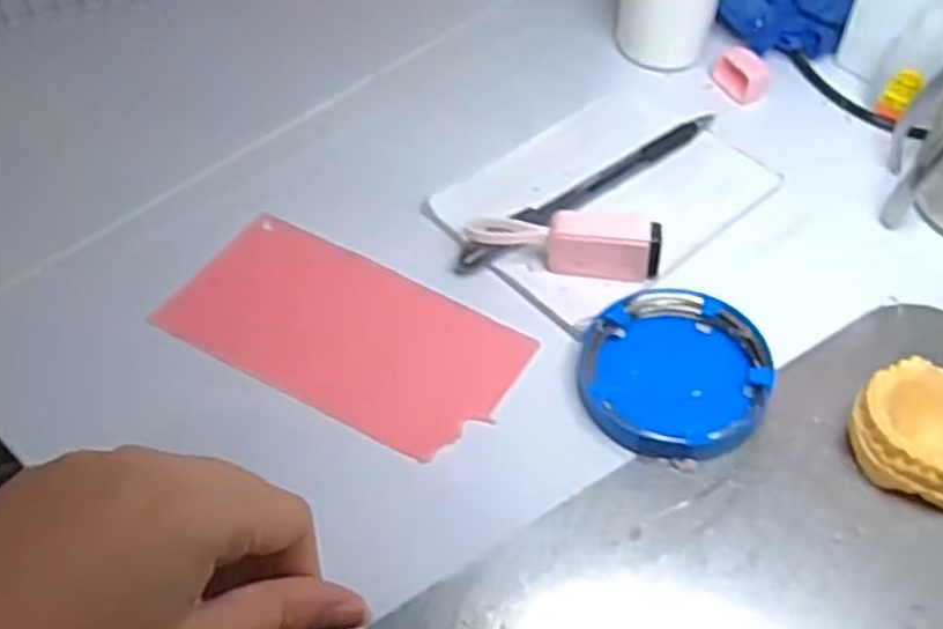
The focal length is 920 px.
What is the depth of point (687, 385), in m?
0.377
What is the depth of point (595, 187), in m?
0.435
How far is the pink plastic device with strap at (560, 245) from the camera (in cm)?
40.6
